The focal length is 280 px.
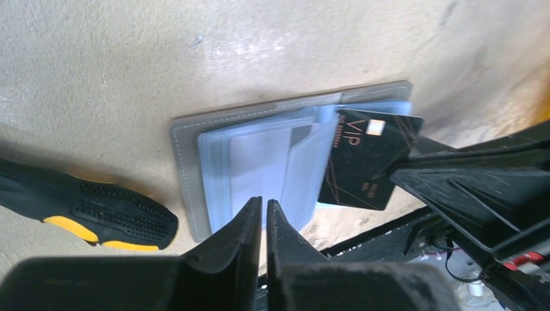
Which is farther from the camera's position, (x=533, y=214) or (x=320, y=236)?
(x=320, y=236)

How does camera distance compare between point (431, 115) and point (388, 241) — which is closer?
point (431, 115)

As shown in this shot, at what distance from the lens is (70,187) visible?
12.1cm

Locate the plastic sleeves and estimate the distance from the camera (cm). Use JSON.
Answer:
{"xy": [260, 155], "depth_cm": 17.3}

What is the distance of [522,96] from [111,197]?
0.361 metres

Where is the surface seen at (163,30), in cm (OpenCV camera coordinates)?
(-4.7, -5.2, 11.2)

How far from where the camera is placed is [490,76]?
0.749 ft

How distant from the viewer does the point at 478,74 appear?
220 millimetres

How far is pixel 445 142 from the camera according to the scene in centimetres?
26.8

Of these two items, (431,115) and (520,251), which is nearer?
(520,251)

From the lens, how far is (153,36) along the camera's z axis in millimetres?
112

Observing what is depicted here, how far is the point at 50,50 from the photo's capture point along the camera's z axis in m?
0.101

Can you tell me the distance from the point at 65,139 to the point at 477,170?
217 mm

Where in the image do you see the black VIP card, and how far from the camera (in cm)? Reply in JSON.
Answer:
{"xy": [364, 162], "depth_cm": 19.4}

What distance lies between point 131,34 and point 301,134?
0.104 meters

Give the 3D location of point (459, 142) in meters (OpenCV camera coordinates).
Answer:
(0.182, -0.016, 0.280)

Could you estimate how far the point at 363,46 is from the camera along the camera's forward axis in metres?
0.157

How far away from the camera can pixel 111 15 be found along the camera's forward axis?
0.102m
